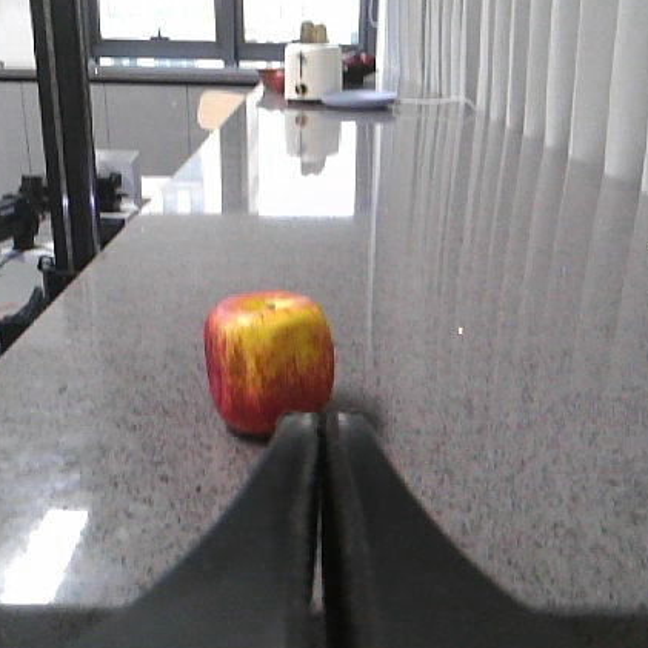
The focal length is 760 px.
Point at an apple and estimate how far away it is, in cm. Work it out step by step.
Pixel: (270, 362)
Edge pixels: (208, 372), (334, 351)
Apparent size = √((334 - 208)² + (372 - 351)²) = 128 px
True size ≈ 6.5 cm
Distance = focal length · true size / apparent size = 760 · 6.5 / 128 = 38.6 cm
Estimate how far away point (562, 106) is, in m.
1.279
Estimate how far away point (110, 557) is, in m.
0.289
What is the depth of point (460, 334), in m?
0.494
